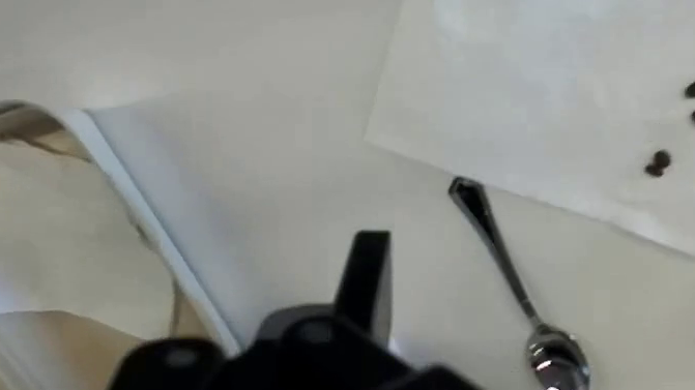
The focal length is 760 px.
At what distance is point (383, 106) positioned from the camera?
1.384 feet

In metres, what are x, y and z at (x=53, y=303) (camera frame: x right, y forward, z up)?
(-0.193, 0.539, -0.072)

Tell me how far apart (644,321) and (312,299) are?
0.691 ft

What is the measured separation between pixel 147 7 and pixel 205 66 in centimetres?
4.3

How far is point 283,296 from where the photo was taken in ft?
1.657

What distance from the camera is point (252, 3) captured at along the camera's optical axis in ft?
1.359

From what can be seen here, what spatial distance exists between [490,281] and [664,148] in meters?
0.133

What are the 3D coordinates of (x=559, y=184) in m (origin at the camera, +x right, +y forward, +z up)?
(0.120, 0.417, 0.006)

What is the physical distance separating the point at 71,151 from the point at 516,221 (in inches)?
10.63

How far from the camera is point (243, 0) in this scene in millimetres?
415

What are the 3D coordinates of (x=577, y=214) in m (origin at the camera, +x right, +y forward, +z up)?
(0.132, 0.424, -0.011)

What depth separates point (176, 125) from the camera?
0.462 m

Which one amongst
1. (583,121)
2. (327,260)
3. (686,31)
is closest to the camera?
(686,31)

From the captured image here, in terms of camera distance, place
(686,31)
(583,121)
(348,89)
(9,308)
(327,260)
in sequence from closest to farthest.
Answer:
(686,31), (583,121), (348,89), (327,260), (9,308)

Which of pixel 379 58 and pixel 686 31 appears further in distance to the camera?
pixel 379 58

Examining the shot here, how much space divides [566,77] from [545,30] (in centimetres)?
2.8

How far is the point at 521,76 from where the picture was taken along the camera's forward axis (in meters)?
0.393

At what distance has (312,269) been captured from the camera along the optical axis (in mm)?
489

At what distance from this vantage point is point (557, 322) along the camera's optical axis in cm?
46.2

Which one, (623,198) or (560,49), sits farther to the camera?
(623,198)

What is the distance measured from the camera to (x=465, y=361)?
19.53 inches

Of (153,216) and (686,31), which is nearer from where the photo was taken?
(686,31)

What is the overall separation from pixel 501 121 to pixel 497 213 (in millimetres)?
58
